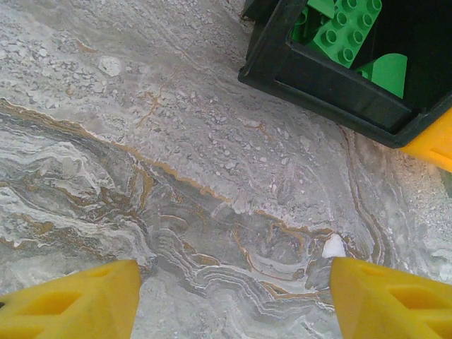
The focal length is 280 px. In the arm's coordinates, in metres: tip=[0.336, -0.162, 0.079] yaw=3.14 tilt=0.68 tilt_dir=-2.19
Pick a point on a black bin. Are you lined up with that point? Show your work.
Black bin: pixel (332, 92)
Spot straight below the gripper: (183, 244)
Offset right in the image ≈ 0.072 m
Offset up in the image ≈ 0.083 m
Image right, in the arm's axes = (cos(yaw), sin(yaw)) = (cos(3.14), sin(3.14)) = (-1.000, 0.002)
Image up, in the arm's axes = (-sin(yaw), cos(yaw)) = (-0.002, -1.000)
Move = offset right × image right + offset up × image up = 0.072 × (-1.000, 0.002) + 0.083 × (-0.002, -1.000) = (-0.072, -0.083) m
Target = tip + move = (0.336, -0.162) + (-0.072, -0.083) = (0.264, -0.245) m
Length of the move = √((-0.072)² + (-0.083)²) = 0.110 m
Lined up (within 0.02 m)? 0.110 ≥ 0.02, so no
